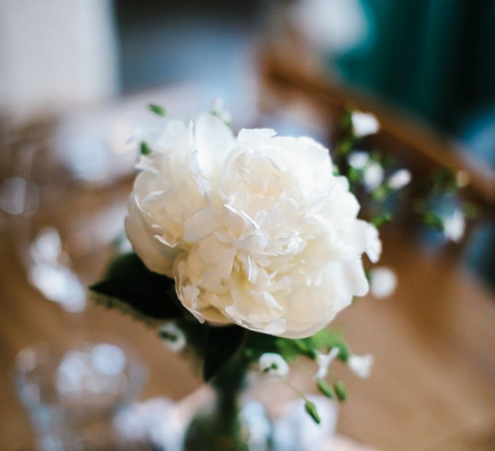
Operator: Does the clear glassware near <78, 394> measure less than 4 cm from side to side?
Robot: No.
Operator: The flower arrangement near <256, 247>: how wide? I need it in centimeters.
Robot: 15.1 cm.
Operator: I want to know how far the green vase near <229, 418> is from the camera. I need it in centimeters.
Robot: 48.7 cm.
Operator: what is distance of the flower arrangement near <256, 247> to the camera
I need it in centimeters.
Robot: 37.6 cm.
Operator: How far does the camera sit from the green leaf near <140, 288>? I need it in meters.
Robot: 0.417 m.
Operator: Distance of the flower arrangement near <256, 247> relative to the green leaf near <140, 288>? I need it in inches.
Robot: 2.7 in.
